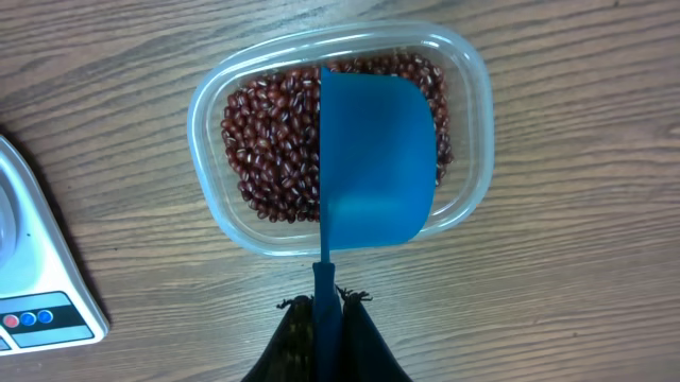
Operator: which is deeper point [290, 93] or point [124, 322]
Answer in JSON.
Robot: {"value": "point [124, 322]"}
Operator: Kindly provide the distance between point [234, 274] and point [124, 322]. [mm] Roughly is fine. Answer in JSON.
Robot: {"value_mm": 114}
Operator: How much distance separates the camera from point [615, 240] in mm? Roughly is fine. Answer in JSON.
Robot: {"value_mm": 290}
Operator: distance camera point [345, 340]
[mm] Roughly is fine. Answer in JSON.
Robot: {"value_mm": 75}
